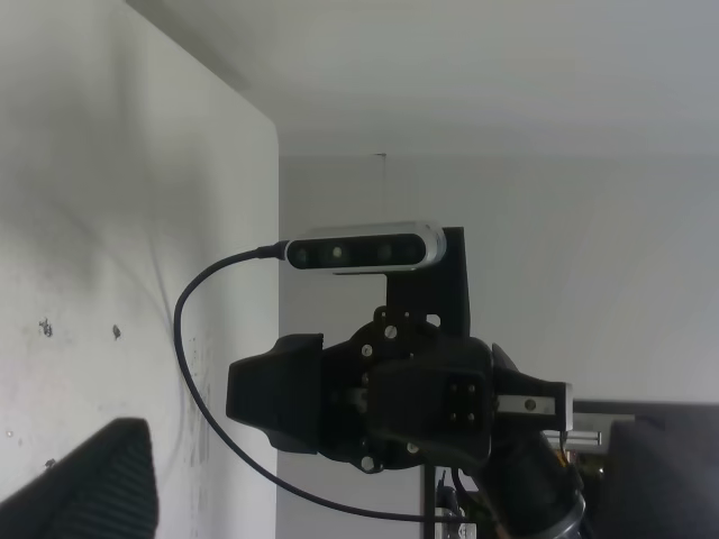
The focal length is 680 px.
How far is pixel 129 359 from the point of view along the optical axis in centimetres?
44.9

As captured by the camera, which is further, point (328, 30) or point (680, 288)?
point (680, 288)

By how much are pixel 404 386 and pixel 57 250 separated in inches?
8.49

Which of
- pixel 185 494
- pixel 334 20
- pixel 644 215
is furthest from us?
pixel 644 215

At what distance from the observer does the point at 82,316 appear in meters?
0.39

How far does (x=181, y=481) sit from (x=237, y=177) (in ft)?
0.95

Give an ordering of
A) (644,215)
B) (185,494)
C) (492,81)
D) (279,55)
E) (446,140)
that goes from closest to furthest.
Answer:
(185,494)
(279,55)
(492,81)
(446,140)
(644,215)

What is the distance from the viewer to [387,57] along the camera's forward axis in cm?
74.2

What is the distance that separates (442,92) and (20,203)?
2.101 ft

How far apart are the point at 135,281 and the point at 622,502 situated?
1.309 ft

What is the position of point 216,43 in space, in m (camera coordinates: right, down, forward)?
(-0.148, -0.228, 0.678)

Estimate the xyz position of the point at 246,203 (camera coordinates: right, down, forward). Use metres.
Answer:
(-0.123, -0.072, 0.701)

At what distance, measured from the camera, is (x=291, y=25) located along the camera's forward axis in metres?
0.64

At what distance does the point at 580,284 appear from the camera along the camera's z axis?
1343mm

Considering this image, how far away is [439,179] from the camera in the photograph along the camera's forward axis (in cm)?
131.7

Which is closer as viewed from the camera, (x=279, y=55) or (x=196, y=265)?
(x=196, y=265)

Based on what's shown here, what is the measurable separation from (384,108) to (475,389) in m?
0.75

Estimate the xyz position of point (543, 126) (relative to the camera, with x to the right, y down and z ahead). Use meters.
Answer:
(0.278, -0.231, 1.073)

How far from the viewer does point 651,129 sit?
1110mm

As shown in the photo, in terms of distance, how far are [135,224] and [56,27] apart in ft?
0.44

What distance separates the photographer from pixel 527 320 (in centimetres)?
136.6

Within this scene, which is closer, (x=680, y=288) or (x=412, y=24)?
(x=412, y=24)

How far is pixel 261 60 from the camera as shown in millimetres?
738
